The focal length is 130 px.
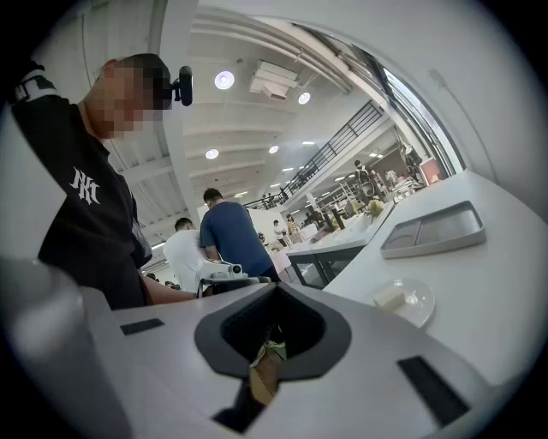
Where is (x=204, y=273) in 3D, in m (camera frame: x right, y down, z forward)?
(-0.139, 0.104, 0.223)

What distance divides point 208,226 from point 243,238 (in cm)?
36.7

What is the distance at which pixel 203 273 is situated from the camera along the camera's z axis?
0.223 m

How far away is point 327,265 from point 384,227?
0.450 m

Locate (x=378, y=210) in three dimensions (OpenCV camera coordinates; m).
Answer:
(0.811, -0.076, 0.862)

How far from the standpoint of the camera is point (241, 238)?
1.184 meters

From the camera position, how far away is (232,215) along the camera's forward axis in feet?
4.046

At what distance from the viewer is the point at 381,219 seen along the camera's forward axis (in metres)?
0.711

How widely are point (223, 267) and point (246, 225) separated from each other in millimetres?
1035

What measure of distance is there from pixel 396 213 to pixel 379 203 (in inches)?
9.73

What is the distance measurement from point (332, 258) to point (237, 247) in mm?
801

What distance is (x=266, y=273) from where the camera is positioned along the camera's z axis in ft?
3.914

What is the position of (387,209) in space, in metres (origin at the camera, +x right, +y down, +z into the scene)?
(0.834, -0.079, 0.791)

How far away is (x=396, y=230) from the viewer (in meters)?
0.432

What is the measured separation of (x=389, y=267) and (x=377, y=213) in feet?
2.481

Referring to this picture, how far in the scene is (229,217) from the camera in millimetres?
1211

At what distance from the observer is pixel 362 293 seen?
0.286m

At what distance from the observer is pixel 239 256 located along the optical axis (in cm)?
112.5
